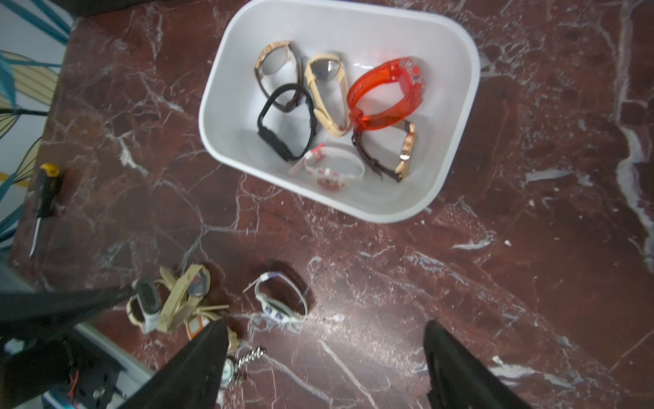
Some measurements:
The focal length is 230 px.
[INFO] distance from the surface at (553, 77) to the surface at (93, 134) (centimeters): 62
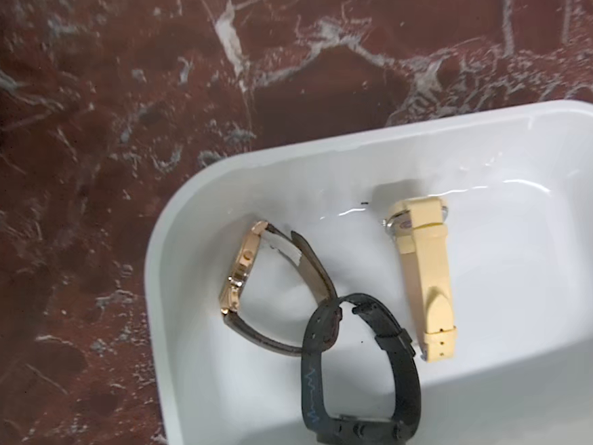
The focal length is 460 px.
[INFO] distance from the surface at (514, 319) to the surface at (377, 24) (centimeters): 19
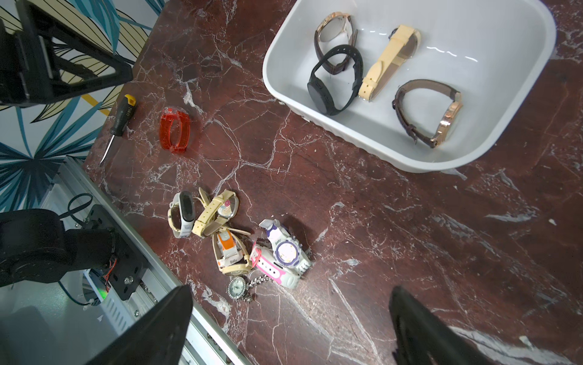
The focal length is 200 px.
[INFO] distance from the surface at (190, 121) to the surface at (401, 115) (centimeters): 34
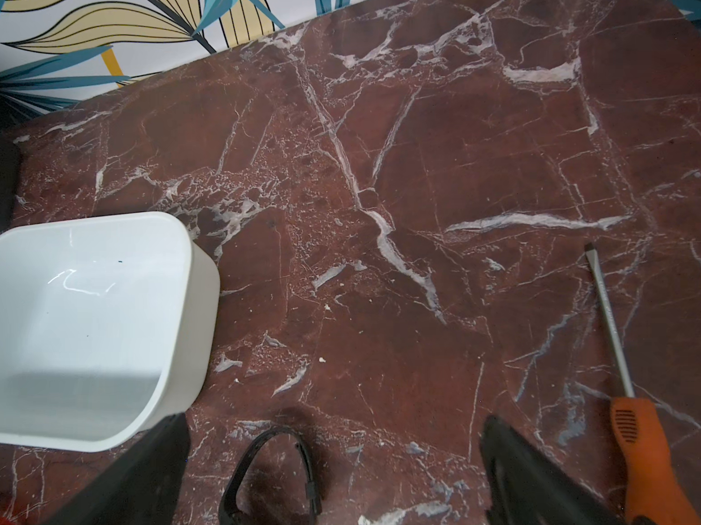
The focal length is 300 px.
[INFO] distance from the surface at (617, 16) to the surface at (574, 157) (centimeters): 16
